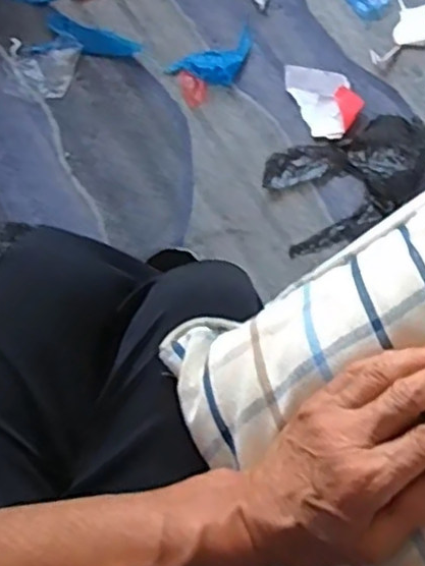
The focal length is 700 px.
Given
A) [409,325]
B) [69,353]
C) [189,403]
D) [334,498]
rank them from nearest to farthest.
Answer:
[334,498], [409,325], [189,403], [69,353]

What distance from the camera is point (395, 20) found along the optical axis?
3.396 ft

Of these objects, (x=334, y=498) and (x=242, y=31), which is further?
(x=242, y=31)

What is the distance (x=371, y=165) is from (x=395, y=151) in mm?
42

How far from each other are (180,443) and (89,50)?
30.55 inches

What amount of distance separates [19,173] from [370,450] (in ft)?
2.71

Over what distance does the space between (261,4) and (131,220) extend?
0.40 metres

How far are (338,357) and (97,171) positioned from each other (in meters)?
0.71

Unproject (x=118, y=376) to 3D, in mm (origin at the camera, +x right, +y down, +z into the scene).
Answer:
(-68, 67, 532)

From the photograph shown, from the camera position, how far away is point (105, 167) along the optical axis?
3.464ft

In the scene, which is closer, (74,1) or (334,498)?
(334,498)

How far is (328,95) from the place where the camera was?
3.381 feet

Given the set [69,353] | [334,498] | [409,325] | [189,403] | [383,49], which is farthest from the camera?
[383,49]

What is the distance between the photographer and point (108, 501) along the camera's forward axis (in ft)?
1.28

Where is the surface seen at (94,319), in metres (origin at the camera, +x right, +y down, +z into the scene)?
(-0.096, 0.028, 0.588)

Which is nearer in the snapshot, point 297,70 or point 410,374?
point 410,374

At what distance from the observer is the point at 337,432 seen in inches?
14.91

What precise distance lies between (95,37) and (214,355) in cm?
76.5

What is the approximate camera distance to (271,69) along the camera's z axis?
105.0 cm

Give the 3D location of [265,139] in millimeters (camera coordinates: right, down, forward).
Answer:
(80, -218, 1038)

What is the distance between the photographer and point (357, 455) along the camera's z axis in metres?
0.37

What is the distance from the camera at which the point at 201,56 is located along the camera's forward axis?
1.06m

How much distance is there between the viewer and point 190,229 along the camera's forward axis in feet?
3.38
